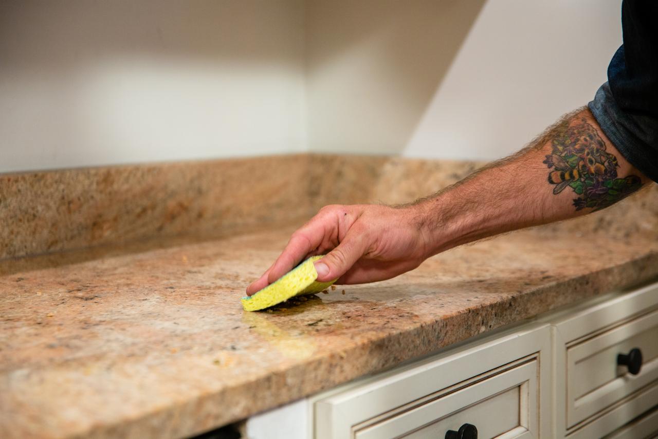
- the yellow sponge seen at 288,286 depth (from camera): 0.916 m.
